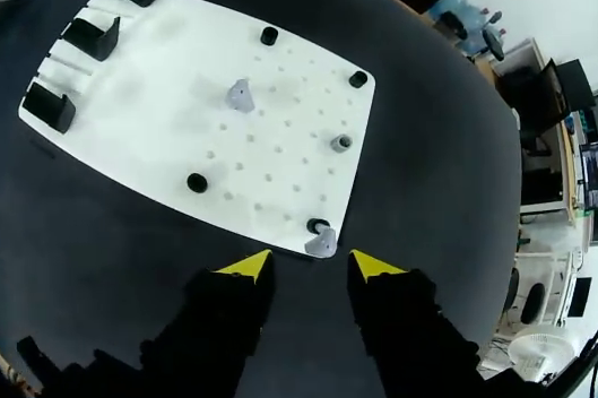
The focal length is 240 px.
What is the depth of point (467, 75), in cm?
30.3
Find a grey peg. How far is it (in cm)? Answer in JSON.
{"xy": [341, 144], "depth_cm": 17.4}
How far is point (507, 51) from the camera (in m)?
1.727
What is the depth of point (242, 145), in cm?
14.9
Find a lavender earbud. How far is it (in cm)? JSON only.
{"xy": [319, 239], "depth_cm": 12.8}
